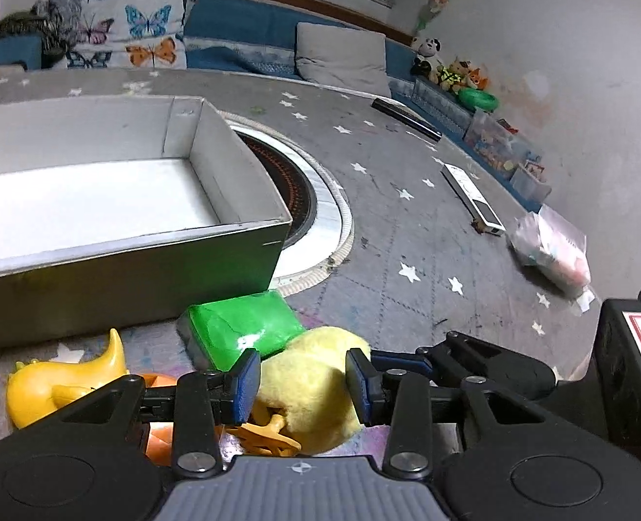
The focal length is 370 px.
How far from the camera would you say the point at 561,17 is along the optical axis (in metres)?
1.46

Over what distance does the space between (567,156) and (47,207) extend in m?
2.26

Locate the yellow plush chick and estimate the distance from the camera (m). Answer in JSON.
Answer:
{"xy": [310, 391], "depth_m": 0.145}

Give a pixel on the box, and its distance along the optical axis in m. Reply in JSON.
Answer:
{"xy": [104, 264], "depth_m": 0.150}

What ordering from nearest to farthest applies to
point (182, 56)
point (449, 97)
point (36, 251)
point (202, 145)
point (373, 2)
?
point (36, 251) < point (202, 145) < point (182, 56) < point (449, 97) < point (373, 2)

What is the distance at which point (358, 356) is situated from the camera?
5.41 inches

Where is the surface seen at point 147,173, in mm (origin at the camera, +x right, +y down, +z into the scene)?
(-157, -80, 300)

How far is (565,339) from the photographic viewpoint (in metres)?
0.38

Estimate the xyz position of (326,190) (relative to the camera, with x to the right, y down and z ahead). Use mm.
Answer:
(7, -78, 403)

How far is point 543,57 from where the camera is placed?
5.397 feet

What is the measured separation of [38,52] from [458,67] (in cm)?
240.9

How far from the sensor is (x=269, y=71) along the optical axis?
5.807ft

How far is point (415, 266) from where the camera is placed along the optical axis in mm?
356

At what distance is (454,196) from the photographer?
52.8cm

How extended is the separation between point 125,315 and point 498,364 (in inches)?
8.54

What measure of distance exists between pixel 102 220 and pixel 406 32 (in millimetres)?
2982

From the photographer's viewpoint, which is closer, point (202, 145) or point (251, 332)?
point (251, 332)

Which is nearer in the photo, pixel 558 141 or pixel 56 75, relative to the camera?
pixel 56 75

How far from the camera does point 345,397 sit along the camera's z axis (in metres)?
0.15
